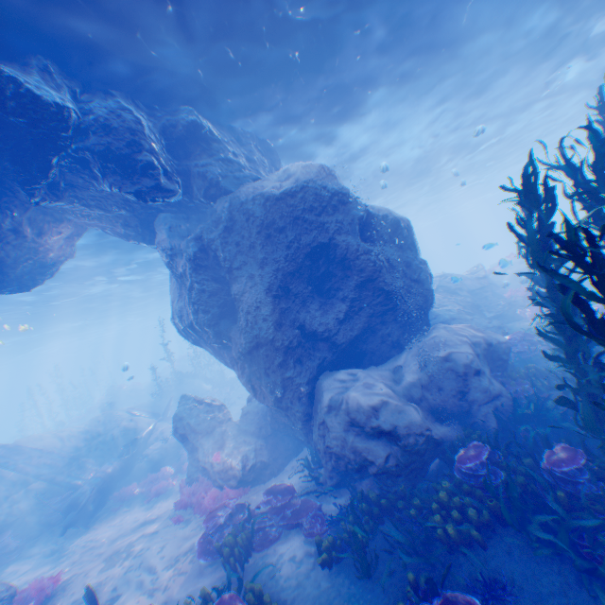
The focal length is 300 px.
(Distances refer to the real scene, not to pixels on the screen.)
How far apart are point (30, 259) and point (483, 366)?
14666mm

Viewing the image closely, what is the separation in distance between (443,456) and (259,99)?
12366 millimetres

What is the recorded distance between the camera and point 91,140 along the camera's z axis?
24.9 feet

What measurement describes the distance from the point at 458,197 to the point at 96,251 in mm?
49208

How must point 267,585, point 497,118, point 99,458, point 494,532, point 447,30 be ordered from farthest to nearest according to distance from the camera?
point 497,118 > point 99,458 > point 447,30 > point 267,585 > point 494,532

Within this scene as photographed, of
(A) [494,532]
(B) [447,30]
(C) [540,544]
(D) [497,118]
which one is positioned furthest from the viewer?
(D) [497,118]

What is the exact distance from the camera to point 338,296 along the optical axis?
33.7 feet

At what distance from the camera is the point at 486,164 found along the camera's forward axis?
32250 millimetres

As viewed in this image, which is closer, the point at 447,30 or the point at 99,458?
the point at 447,30

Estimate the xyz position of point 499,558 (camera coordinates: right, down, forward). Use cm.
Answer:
(368, 478, 565)

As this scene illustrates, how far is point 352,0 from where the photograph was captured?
793 cm

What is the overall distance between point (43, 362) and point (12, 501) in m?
79.6

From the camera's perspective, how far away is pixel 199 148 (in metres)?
9.59

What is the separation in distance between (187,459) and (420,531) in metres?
14.7

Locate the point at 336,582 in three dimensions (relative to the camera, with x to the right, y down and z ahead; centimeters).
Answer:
(70, 583, 630)

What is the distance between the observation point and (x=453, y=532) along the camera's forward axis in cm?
582

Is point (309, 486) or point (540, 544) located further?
point (309, 486)

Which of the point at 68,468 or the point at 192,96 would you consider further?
the point at 68,468

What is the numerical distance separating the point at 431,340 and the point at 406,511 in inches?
182

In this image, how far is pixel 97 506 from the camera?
14.3 m

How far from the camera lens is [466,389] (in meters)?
8.34

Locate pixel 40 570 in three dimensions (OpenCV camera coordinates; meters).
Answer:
(-9.99, 10.20, 11.52)

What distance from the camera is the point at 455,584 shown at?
5648 mm
